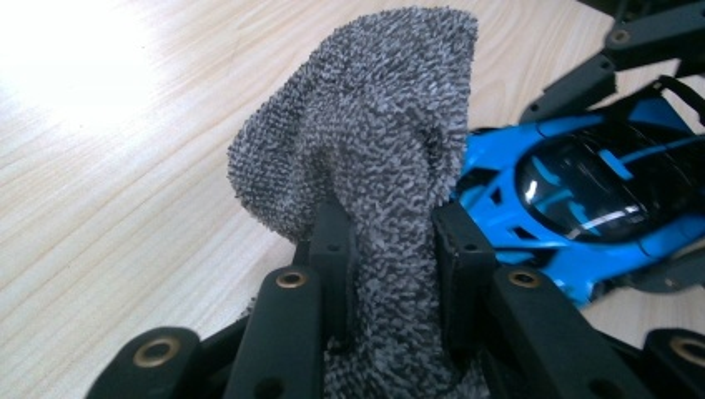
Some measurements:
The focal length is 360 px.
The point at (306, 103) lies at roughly 11 cm from the camera.
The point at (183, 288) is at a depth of 16 cm.
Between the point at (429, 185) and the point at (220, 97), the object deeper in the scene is the point at (220, 97).
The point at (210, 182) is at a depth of 20 cm.
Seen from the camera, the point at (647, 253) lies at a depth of 11 cm.
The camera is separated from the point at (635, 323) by 19 cm.
